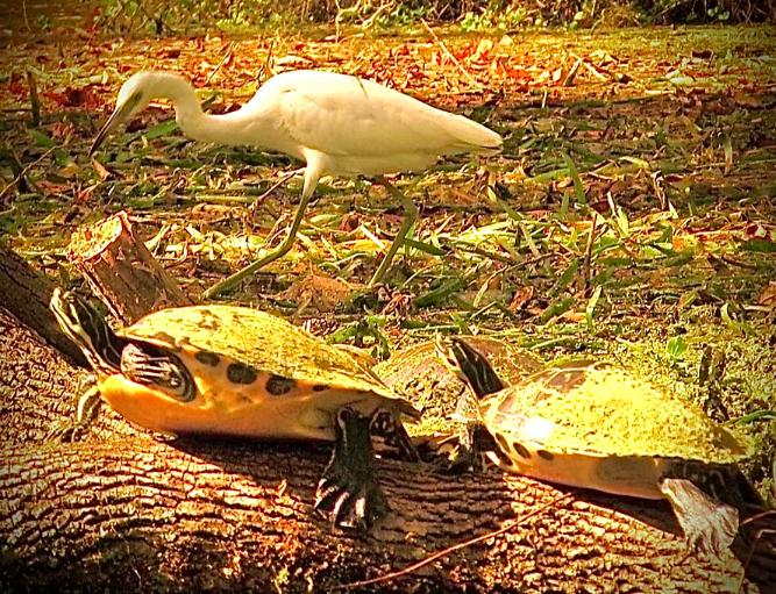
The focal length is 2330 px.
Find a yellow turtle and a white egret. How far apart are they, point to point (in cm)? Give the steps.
Yellow turtle: at (243, 389), depth: about 194.6 cm
White egret: at (317, 133), depth: about 291.2 cm
Difference in the image plane: about 28.5 cm
Depth difference = 291.2 - 194.6 = 96.6 cm
Straight-line distance = sqrt(difference in the image plane^2 + depth difference^2) = sqrt(28.5^2 + 96.6^2) = 100.7 cm
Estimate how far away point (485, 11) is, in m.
3.089
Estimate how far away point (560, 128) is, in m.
3.553
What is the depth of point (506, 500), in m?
1.960
